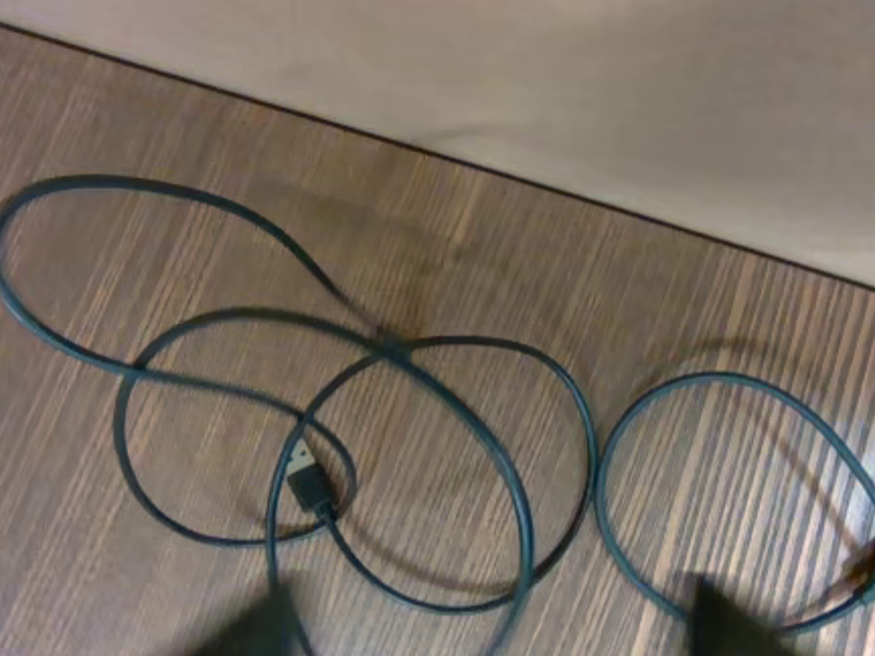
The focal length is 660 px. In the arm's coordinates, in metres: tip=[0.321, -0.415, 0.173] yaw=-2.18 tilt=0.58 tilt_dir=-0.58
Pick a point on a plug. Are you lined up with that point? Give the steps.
Plug: pixel (308, 478)
Going straight down, the gripper lands at: (512, 513)
Gap right in the picture ≈ -0.087 m
Gap up in the picture ≈ 0.014 m
Picture right, in the arm's axes = (cos(yaw), sin(yaw)) = (cos(-2.18), sin(-2.18)) = (-0.572, -0.820)
Picture up, in the arm's axes = (-sin(yaw), cos(yaw)) = (0.820, -0.572)
Move = gap right * picture right + gap up * picture up = -0.087 * (-0.572, -0.820) + 0.014 * (0.820, -0.572) = (0.061, 0.063) m
Target = tip + move = (0.321, -0.415) + (0.061, 0.063) = (0.382, -0.352) m
Length of the move = sqrt(0.061^2 + 0.063^2) = 0.088 m
Lined up (within 0.02 m)? 0.088 >= 0.02, so no
